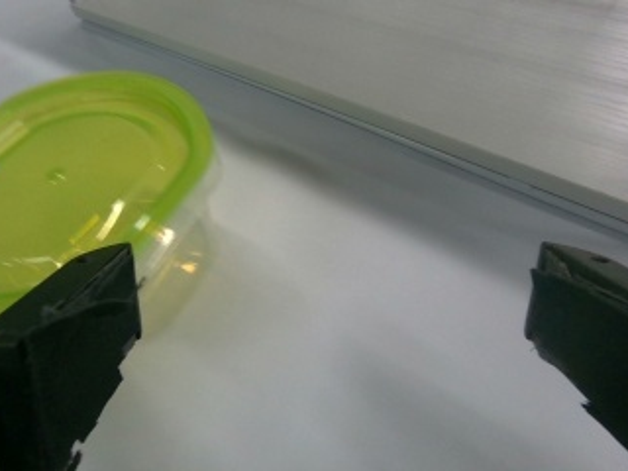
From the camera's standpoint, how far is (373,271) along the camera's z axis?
0.572 ft

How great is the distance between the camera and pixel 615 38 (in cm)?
21.7

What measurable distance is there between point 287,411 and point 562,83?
190 mm

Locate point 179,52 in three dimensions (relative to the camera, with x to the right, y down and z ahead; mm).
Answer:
(-87, -118, 270)

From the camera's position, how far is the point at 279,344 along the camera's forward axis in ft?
0.530

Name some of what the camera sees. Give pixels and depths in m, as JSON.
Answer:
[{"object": "container", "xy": [52, 191], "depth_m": 0.145}]

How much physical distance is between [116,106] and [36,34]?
24.2 centimetres

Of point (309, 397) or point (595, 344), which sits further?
point (309, 397)

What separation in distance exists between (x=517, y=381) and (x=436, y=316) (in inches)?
1.30

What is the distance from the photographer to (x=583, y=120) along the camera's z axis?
7.39 inches

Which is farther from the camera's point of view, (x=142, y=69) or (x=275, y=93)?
(x=142, y=69)

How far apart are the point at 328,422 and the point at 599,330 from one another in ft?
0.312

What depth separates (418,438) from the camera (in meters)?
0.139

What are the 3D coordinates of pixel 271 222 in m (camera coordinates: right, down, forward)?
(-0.019, -0.006, 0.194)

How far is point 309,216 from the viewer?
194 millimetres

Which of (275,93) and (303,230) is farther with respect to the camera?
(275,93)

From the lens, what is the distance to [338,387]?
15.0 cm

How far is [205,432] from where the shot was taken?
5.76 inches
